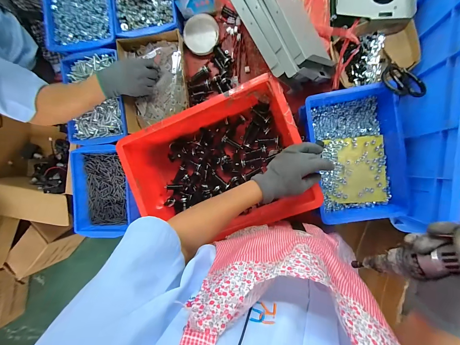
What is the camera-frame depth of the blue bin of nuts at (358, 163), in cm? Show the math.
Opposite edges: (348, 88), (368, 220)
Actual size parallel to the image plane: about 32.4 cm
Size in the image = sqrt((368 - 348)^2 + (220 - 88)^2) = 134 px
Focal length: about 220 px
Depth = focal length * actual size / size in the image = 220 * 32.4 / 134 = 53.2 cm
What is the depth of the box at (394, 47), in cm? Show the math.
Opposite edges: (334, 61), (418, 37)
Actual size parallel to the image plane: about 21.7 cm
Size in the image = sqrt((418 - 334)^2 + (61 - 37)^2) = 87 px
Depth = focal length * actual size / size in the image = 220 * 21.7 / 87 = 54.9 cm
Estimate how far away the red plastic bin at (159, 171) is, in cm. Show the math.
Opposite edges: (135, 201), (301, 137)
Actual size parallel to the image plane: about 45.5 cm
Size in the image = sqrt((301 - 135)^2 + (201 - 137)^2) = 178 px
Depth = focal length * actual size / size in the image = 220 * 45.5 / 178 = 56.2 cm
